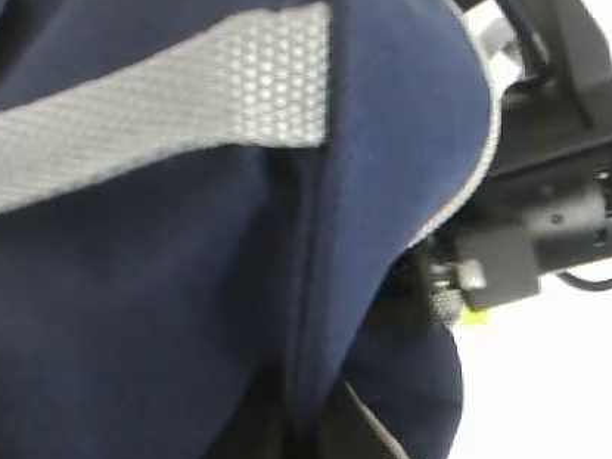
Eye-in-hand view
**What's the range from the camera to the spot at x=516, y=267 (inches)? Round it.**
Depth: 8 inches.

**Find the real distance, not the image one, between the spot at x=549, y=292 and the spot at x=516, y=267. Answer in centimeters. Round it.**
Close to 24 centimeters.

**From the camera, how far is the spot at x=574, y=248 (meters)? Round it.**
Roughly 0.22 meters from the viewpoint.

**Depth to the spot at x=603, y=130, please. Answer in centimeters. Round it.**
Close to 22 centimeters.

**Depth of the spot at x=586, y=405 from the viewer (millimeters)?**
Depth: 456 millimeters.

